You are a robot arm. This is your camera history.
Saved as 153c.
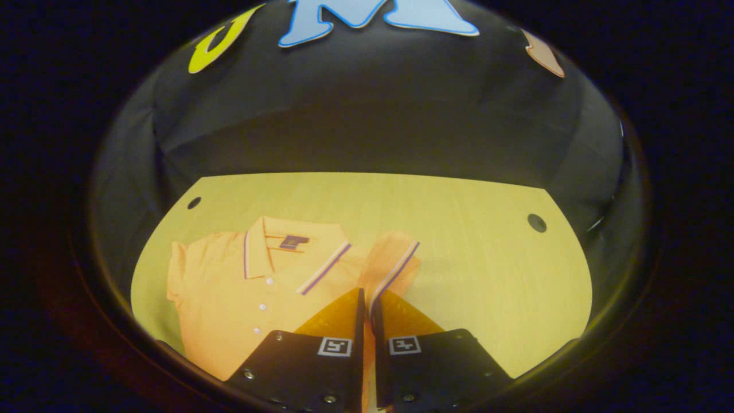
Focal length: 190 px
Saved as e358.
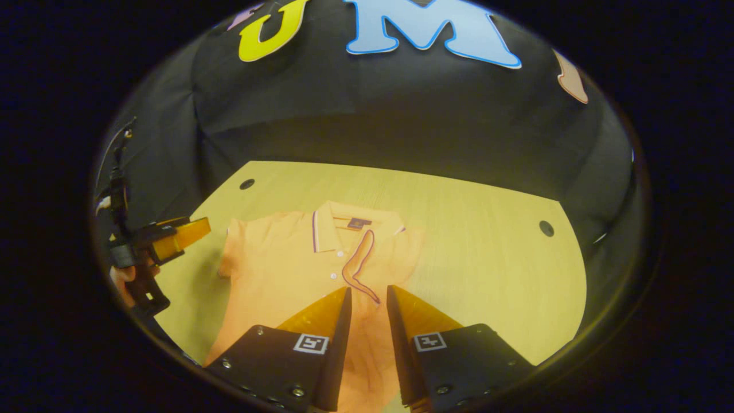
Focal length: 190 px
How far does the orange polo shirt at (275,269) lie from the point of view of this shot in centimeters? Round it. About 27 cm
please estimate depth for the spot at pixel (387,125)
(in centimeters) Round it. About 40 cm
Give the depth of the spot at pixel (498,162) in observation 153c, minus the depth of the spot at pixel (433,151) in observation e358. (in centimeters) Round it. -8 cm
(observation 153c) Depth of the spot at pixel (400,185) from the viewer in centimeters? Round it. About 39 cm
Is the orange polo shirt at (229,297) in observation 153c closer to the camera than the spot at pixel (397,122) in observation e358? Yes
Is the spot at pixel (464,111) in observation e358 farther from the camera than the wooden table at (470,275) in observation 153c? Yes
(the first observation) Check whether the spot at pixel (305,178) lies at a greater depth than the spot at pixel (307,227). Yes
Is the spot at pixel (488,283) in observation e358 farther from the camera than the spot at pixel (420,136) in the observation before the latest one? No
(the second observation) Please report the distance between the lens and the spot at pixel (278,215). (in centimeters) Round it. About 37 cm
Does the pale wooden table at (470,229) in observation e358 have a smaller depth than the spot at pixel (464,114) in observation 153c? No
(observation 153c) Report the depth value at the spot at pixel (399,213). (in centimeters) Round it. About 32 cm
